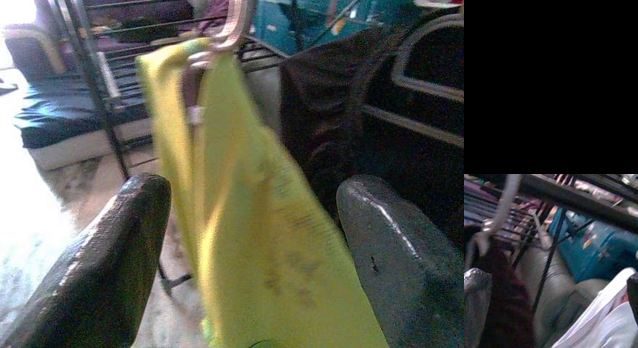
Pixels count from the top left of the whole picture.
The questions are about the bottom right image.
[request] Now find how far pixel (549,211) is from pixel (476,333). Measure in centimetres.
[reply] Roughly 110.6 centimetres.
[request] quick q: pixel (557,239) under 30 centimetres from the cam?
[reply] No
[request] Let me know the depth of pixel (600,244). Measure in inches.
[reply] Close to 31.0 inches.
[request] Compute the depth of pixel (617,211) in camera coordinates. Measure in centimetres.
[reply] Pixel (617,211) sits about 21.9 centimetres away.
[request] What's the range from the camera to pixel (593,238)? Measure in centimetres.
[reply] 83.1 centimetres.
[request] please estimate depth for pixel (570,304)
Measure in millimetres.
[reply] Roughly 775 millimetres.
